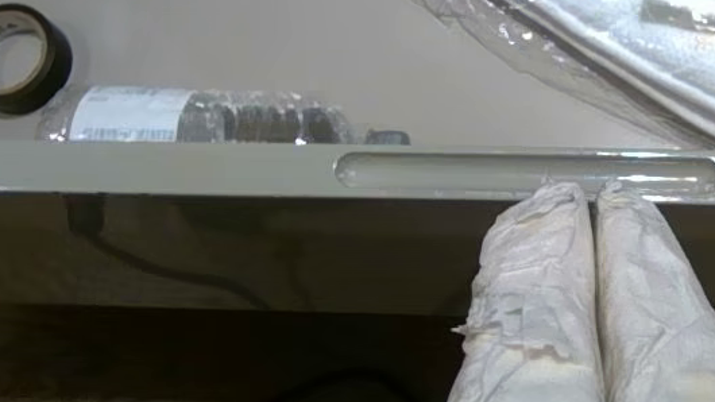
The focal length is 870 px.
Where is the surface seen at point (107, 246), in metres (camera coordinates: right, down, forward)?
(-0.090, 0.018, 0.344)

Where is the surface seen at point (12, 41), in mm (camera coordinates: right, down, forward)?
(-197, -92, 565)

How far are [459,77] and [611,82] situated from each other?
87mm

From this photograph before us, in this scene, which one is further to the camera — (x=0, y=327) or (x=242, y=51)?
(x=0, y=327)

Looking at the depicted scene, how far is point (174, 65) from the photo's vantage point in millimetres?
547

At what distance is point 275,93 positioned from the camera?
1.727 feet

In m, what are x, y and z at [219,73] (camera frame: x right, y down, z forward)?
(-0.076, -0.073, 0.538)

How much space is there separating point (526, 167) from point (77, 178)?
5.42 inches

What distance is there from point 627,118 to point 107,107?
10.68 inches

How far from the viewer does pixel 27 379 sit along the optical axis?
936 millimetres

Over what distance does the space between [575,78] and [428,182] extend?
0.817 ft

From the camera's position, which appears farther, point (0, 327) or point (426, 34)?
point (0, 327)

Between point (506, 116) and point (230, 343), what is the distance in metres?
0.50

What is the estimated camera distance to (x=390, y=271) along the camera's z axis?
346 millimetres

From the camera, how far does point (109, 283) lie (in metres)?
0.41

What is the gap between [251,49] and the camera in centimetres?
53.9

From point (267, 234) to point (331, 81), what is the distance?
0.743 feet

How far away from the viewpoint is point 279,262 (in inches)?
13.56

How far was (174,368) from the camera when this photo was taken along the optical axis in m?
0.90

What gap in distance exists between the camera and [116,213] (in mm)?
304
